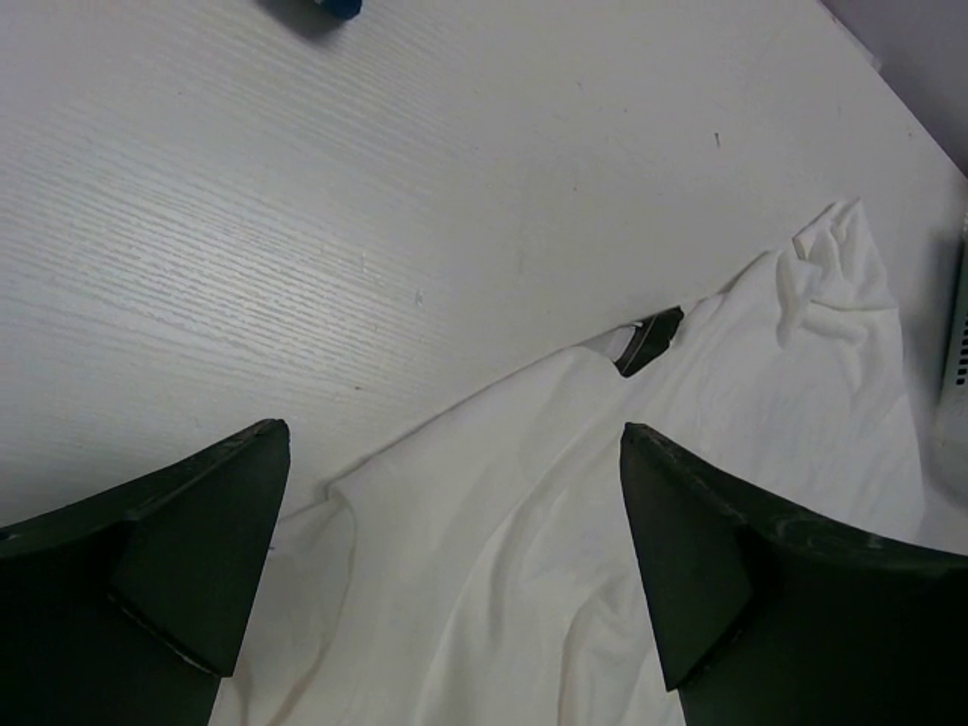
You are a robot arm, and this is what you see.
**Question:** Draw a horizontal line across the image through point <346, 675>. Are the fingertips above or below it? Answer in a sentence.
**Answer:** The fingertips appear above point <346, 675> in the image.

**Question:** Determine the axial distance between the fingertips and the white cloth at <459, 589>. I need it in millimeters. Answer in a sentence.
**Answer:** Projected onto the approach axis, the distance from the fingertips to the white cloth at <459, 589> comes to 15 mm.

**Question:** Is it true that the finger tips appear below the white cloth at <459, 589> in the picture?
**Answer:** No.

